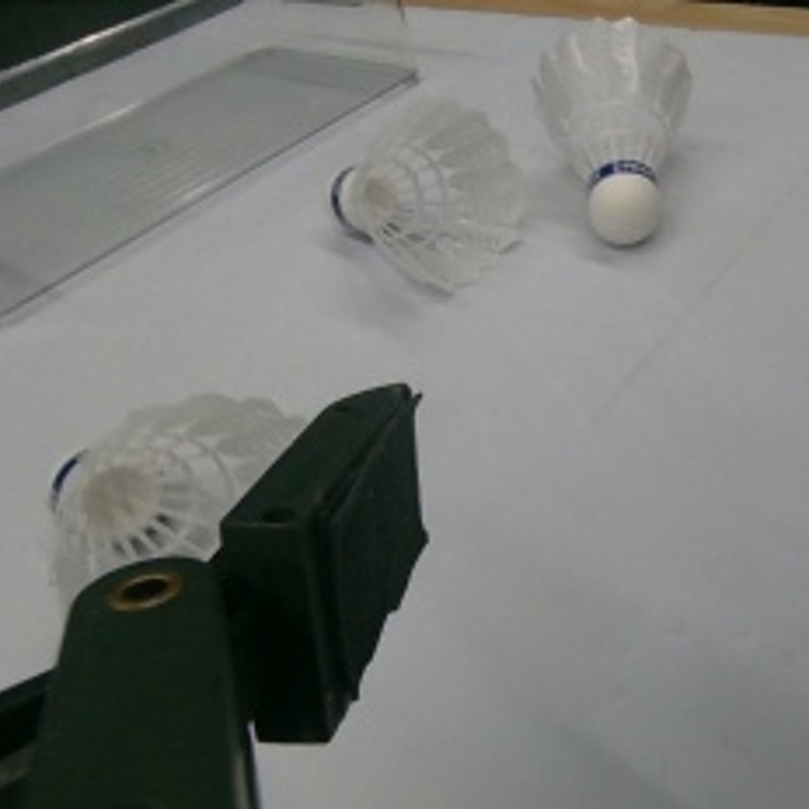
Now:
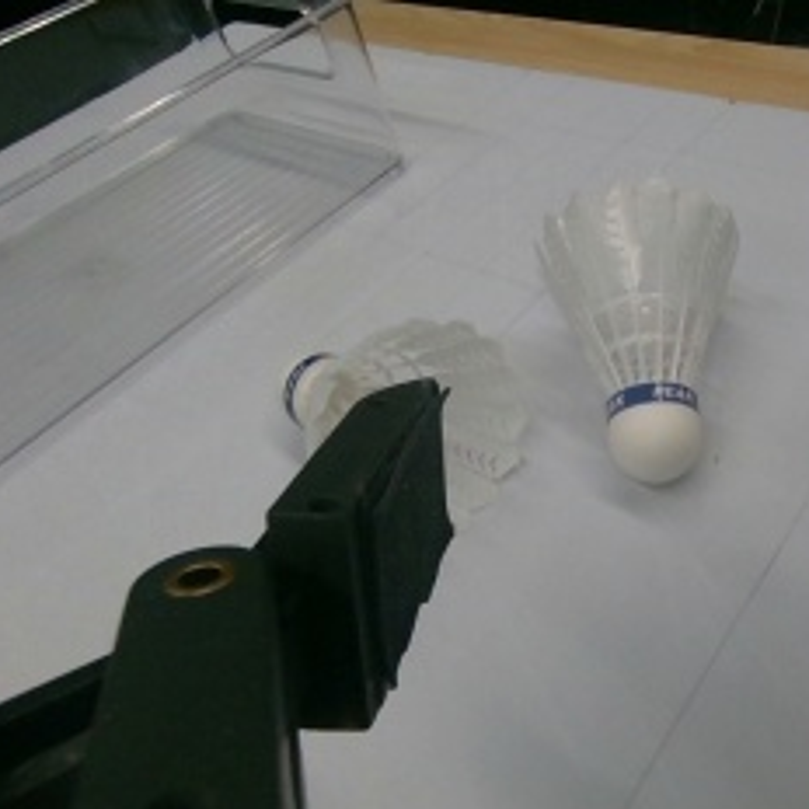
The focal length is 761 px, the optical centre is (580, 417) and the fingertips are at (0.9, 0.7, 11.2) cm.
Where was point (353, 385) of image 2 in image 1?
[385, 190]
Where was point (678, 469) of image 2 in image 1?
[642, 231]
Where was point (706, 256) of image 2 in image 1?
[665, 79]
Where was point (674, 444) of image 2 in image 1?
[640, 209]
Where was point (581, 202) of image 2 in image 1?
[568, 40]
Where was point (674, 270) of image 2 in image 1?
[639, 85]
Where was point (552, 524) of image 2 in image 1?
[544, 274]
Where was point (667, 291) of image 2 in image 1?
[634, 99]
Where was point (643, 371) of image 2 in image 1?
[614, 154]
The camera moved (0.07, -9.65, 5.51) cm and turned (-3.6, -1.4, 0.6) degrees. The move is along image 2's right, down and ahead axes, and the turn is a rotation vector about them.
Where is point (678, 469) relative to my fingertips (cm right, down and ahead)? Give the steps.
Match in image 1: (642, 231)
Lens distortion: small
Corrected for the turn = (642, 231) rotated by (3.6, 1.4, -0.6) degrees = (660, 178)
Parallax in y = 178 − 469 = -291 px
Pixels from centre = 178 − 417 = -239 px
Depth = (focal length × move down − pixels from centre × move ahead) ÷ parallax = (761 × (-9.65) − (-239) × 5.51) ÷ (-291) = (-7343.65 − (-1316.89)) ÷ (-291) = -6026.76 ÷ (-291) = 20.7 cm
Right of the camera = (x − centre x) × depth ÷ focal length = (678 − 580) × 20.7 ÷ 761 = 2.7 cm
Down from the camera = (y − centre y) × depth ÷ focal length = (469 − 417) × 20.7 ÷ 761 = 1.4 cm
Offset = (right, down, depth) − fingertips = (2.7, 1.4, 20.7) − (0.9, 0.7, 11.2) = (1.8, 0.7, 9.5) cm
Between the fingers? no
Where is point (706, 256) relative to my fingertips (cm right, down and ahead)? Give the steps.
Match in image 1: (665, 79)
Lens distortion: small
Corrected for the turn = (665, 79) rotated by (3.6, 1.4, -0.6) degrees = (683, 18)
Parallax in y = 18 − 256 = -238 px
Pixels from centre = 18 − 417 = -399 px
Depth = (focal length × move down − pixels from centre × move ahead) ÷ parallax = (761 × (-9.65) − (-399) × 5.51) ÷ (-238) = (-7343.65 − (-2198.49)) ÷ (-238) = -5145.16 ÷ (-238) = 21.6 cm
Right of the camera = (x − centre x) × depth ÷ focal length = (706 − 580) × 21.6 ÷ 761 = 3.6 cm
Down from the camera = (y − centre y) × depth ÷ focal length = (256 − 417) × 21.6 ÷ 761 = -4.6 cm
Offset = (right, down, depth) − fingertips = (3.6, -4.6, 21.6) − (0.9, 0.7, 11.2) = (2.7, -5.3, 10.4) cm
Between the fingers? no
